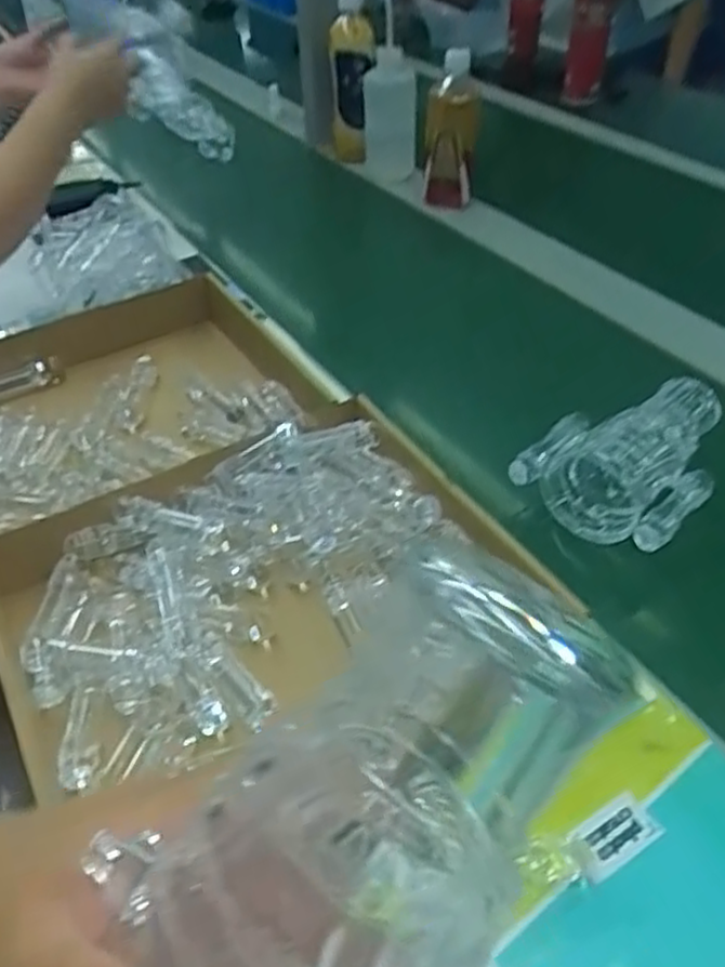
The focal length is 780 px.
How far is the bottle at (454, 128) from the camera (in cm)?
100.7
